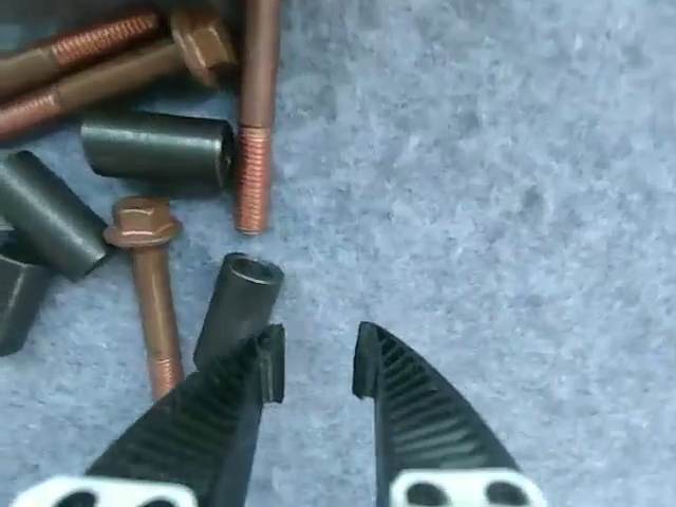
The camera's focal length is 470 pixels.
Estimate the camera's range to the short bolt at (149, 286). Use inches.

5.5 inches

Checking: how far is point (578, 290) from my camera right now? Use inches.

5.6 inches

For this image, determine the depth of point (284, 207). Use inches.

5.5 inches

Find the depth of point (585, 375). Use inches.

6.0 inches

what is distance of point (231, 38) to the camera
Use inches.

4.8 inches

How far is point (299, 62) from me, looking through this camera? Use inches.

4.9 inches

